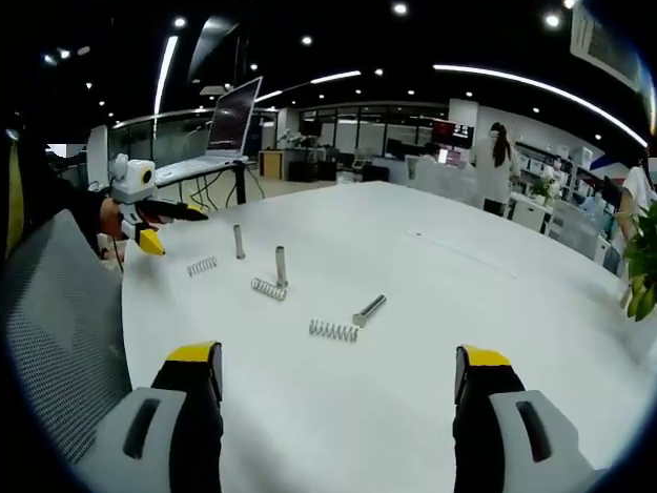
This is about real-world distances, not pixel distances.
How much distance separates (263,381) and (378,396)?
0.344 feet

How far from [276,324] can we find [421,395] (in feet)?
0.561

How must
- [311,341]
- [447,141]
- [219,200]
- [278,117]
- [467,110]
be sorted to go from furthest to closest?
[278,117]
[467,110]
[219,200]
[447,141]
[311,341]

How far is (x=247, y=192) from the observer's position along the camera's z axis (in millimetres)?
3972

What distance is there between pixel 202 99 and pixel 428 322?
21.450 ft

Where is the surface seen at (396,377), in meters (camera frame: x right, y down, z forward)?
(0.064, 0.124, 0.177)

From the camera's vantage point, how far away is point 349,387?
0.170 metres

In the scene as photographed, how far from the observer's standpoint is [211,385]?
0.071 meters

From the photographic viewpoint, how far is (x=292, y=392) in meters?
0.163

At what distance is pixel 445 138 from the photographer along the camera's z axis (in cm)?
272.3

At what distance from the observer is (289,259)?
1.227ft

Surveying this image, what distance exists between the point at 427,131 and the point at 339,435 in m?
6.034

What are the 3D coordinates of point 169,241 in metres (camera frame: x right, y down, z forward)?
(-0.362, -0.014, 0.414)

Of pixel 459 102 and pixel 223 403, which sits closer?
pixel 223 403

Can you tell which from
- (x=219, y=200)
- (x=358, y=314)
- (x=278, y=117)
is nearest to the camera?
(x=358, y=314)

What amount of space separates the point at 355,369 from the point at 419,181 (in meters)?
1.520

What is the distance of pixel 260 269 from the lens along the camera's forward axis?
0.339 meters

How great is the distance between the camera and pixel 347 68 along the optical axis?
376.2 cm

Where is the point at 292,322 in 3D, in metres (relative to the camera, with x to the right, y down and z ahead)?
(-0.041, 0.087, 0.244)

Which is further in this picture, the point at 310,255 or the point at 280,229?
the point at 280,229

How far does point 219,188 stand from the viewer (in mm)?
4103

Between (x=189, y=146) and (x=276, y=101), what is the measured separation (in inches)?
113.03
